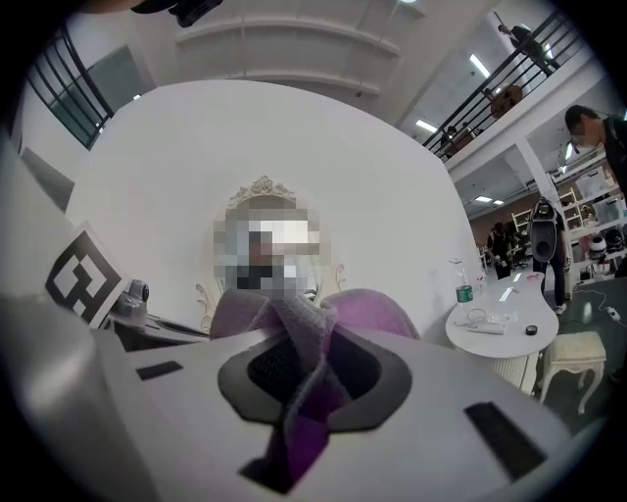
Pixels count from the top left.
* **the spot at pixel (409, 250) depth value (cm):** 74.7
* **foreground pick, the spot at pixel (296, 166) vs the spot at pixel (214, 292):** spot at pixel (214, 292)
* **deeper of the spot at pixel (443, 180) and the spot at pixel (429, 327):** spot at pixel (443, 180)
